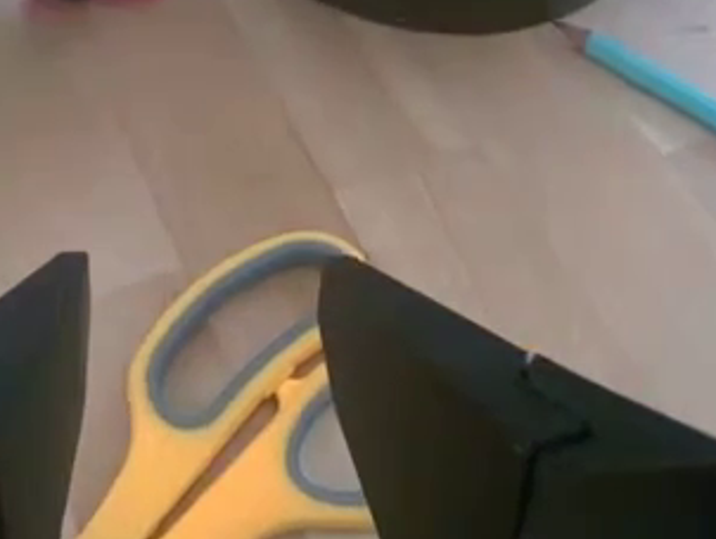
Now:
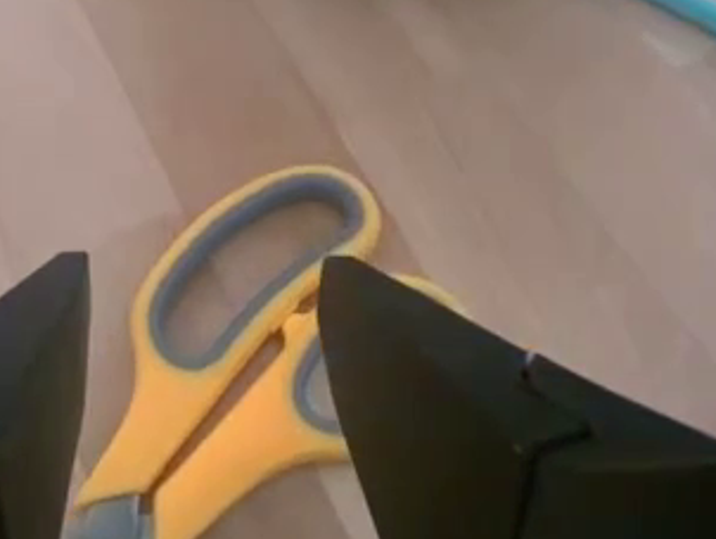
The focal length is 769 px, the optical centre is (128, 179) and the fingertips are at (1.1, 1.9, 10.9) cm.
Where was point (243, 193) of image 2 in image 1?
[242, 257]
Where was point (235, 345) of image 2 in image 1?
[232, 406]
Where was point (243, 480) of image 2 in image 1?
out of view
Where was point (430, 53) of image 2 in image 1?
[427, 125]
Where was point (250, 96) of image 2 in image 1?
[252, 159]
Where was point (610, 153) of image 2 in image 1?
[598, 233]
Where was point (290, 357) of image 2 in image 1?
[284, 421]
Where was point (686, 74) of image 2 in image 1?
[672, 160]
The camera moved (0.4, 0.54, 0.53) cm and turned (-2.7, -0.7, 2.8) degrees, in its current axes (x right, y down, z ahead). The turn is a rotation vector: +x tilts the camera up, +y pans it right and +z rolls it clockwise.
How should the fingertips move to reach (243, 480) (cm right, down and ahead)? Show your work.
Same point in image 1: out of view, so can't triangulate
Estimated depth: about 15.8 cm
Right of the camera = (x - centre x) * depth / focal length = (243 - 128) * 15.8 / 769 = 2.4 cm
Down from the camera = (y - centre y) * depth / focal length = (480 - 179) * 15.8 / 769 = 6.2 cm
Offset = (right, down, depth) - fingertips = (2.4, 6.2, 15.8) - (1.1, 1.9, 10.9) = (1.3, 4.3, 4.9) cm
Between the fingers? no
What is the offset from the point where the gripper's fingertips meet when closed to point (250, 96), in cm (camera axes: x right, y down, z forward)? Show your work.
Same point in image 1: (252, 159)
Lens distortion: small
Corrected for the turn = (252, 159) rotated by (2.7, 0.7, -2.8) degrees = (260, 116)
Disparity in y = 116 - 96 = 20 px
Pixels from centre = 116 - 179 = -63 px
Depth = (focal length * move down - pixels from centre * move ahead) / disparity = (769 * 0.54 - (-63) * 0.53) / 20 = (415.26 - (-33.39)) / 20 = 448.65 / 20 = 22.4 cm
Right of the camera = (x - centre x) * depth / focal length = (250 - 128) * 22.4 / 769 = 3.6 cm
Down from the camera = (y - centre y) * depth / focal length = (96 - 179) * 22.4 / 769 = -2.4 cm
Offset = (right, down, depth) - fingertips = (3.6, -2.4, 22.4) - (1.1, 1.9, 10.9) = (2.5, -4.3, 11.5) cm
Between the fingers? no
